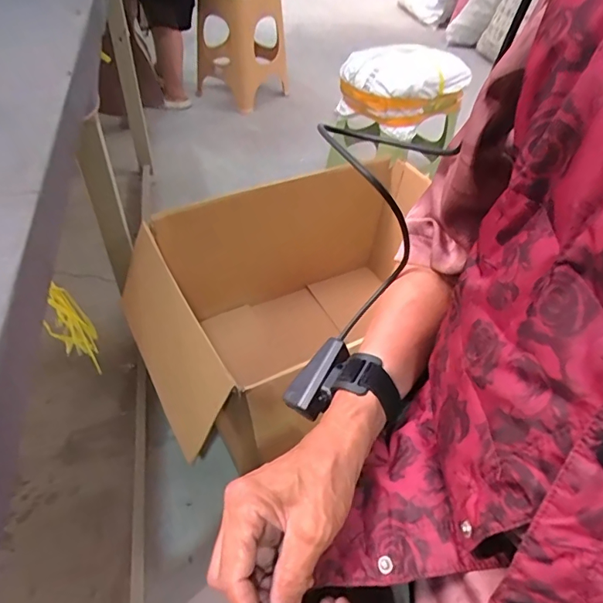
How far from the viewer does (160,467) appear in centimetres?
101.1

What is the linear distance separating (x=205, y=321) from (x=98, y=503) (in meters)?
0.51

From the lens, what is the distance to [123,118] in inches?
83.97

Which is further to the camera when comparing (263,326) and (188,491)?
(263,326)

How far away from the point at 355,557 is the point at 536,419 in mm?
175

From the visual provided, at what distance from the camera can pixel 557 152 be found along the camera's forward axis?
0.695ft

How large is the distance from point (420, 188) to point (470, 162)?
1.12m

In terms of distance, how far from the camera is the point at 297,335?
4.716 ft

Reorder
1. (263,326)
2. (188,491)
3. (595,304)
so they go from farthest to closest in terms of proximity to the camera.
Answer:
(263,326) → (188,491) → (595,304)

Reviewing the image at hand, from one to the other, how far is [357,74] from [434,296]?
1289 millimetres

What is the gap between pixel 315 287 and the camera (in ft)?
4.67

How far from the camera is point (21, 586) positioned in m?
0.82

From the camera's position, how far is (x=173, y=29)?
2.31 metres

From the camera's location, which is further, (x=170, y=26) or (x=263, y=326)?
(x=170, y=26)

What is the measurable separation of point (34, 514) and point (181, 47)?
2.26 meters

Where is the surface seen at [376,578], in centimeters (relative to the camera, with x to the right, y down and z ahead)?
(4.9, 17.9, 30.2)

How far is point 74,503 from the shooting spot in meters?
0.93

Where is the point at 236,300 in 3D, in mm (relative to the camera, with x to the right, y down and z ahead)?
(-178, -3, 1292)

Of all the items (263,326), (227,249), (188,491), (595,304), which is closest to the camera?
(595,304)

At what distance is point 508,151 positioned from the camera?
10.98 inches

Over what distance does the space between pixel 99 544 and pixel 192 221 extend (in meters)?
0.67

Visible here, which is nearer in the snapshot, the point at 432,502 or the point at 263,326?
the point at 432,502

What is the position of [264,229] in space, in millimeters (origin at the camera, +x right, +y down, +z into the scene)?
(-93, -180, 1165)
